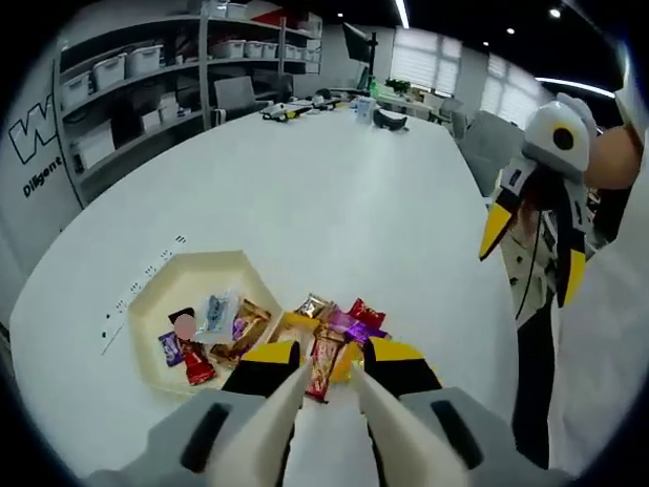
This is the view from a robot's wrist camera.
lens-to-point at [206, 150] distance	67.1 cm
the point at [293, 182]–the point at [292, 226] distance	16.1 cm
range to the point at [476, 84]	312.9 cm
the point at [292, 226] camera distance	38.4 cm
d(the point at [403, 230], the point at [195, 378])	39.9 cm
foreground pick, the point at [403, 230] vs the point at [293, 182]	The point at [403, 230]
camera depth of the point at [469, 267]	33.4 cm
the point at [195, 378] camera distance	17.9 cm
